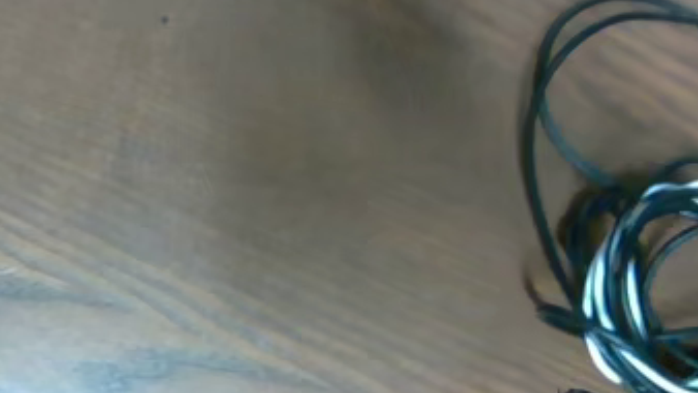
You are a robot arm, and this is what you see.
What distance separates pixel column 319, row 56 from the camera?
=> about 0.339 metres
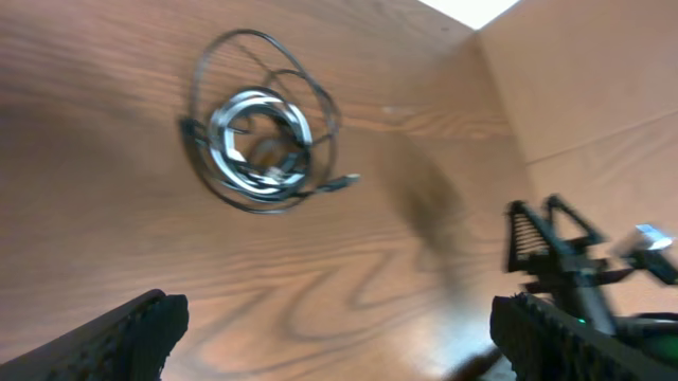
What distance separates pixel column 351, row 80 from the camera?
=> about 0.535 metres
